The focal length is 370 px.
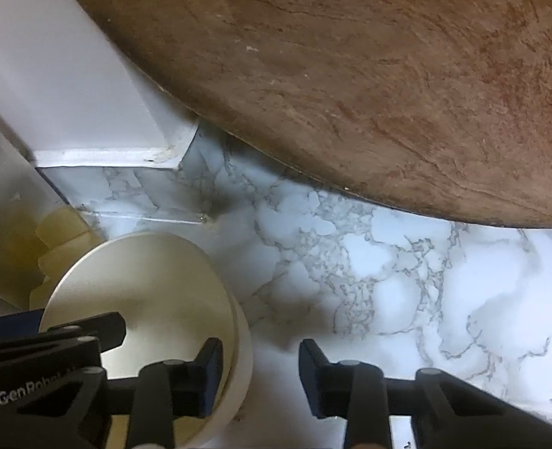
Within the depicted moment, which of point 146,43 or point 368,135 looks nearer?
point 146,43

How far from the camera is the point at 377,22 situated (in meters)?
0.114

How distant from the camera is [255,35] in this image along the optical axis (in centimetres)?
12.8

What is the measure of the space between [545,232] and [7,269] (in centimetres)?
37.9

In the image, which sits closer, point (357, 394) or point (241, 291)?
point (357, 394)

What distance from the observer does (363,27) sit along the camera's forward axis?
0.385 feet

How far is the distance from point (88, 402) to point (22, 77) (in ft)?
0.644

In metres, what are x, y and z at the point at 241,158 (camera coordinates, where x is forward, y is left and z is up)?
(0.274, 0.025, 0.049)

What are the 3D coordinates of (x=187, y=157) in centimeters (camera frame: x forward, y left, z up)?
(21.6, 5.2, 4.0)

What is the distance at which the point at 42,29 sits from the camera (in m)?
0.140

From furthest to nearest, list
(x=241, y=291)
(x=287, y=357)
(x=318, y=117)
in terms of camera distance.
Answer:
(x=241, y=291) → (x=287, y=357) → (x=318, y=117)

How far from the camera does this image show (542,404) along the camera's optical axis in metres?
0.152

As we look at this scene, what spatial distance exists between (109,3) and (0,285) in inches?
8.36

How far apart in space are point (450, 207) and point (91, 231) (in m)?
0.230

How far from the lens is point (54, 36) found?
0.144m

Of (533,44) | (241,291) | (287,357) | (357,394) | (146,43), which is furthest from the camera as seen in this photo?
(241,291)

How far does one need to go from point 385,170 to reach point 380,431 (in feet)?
0.487

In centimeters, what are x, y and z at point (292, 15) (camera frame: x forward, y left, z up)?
(11.8, -0.6, 7.5)

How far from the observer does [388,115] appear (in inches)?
6.05

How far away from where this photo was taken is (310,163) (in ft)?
0.637

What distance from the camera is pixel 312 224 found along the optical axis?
237 millimetres

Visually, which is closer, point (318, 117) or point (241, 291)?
point (318, 117)

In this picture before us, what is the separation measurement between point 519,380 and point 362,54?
0.185 meters
